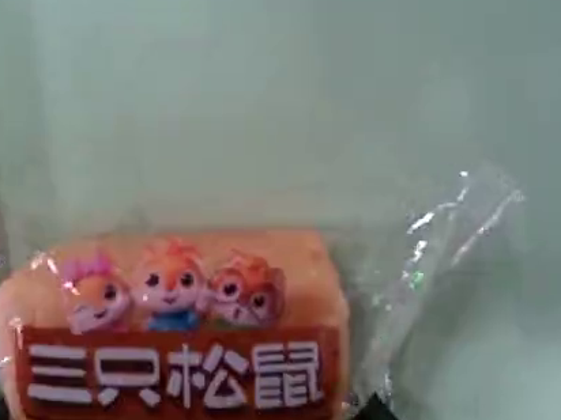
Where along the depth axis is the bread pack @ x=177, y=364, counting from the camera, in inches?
around 4.1 inches

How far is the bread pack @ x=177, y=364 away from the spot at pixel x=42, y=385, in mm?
around 29 millimeters

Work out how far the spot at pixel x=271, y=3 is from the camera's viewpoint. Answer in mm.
around 129 millimeters

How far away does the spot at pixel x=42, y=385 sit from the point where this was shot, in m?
around 0.103 meters

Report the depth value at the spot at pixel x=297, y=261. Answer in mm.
around 112 millimeters

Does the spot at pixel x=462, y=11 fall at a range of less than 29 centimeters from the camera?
yes

